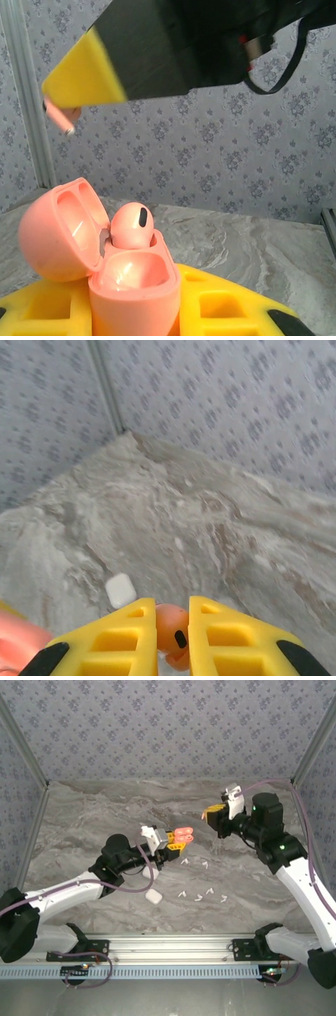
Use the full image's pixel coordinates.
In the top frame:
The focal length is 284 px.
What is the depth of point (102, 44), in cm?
11.3
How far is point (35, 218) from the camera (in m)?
0.062
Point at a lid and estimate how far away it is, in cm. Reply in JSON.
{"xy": [59, 231], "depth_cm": 5.9}
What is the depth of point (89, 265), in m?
0.062
